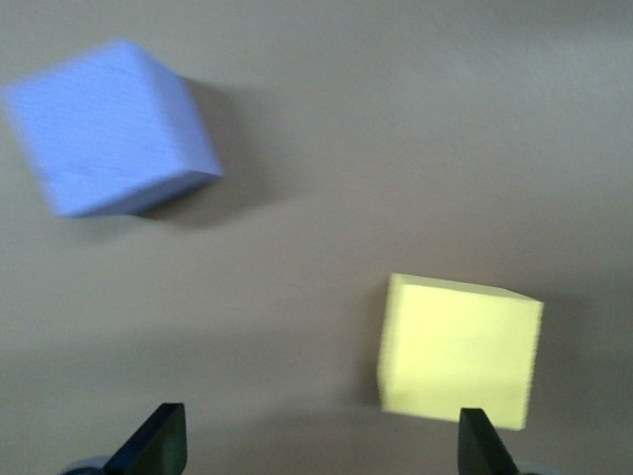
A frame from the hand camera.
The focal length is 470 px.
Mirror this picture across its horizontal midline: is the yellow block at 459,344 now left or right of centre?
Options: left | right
right
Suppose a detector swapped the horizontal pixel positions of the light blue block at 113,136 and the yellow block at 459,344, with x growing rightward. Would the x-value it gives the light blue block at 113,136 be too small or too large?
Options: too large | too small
too large
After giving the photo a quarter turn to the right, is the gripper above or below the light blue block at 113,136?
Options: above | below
below
